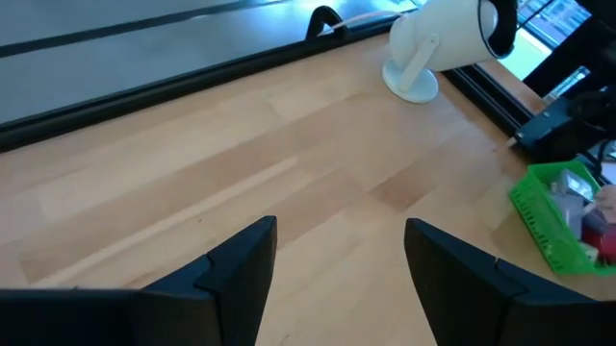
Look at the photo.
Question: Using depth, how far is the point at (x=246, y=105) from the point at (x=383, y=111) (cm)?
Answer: About 21.3 centimeters.

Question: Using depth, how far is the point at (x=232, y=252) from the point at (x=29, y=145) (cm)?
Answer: About 38.2 centimeters.

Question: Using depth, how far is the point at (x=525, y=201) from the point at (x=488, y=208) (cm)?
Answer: About 5.1 centimeters.

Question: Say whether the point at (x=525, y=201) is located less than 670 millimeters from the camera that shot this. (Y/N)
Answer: Y

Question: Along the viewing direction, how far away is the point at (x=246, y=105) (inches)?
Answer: The point at (x=246, y=105) sits about 17.0 inches away.

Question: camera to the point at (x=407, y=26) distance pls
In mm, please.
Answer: The camera is 466 millimeters from the point at (x=407, y=26).

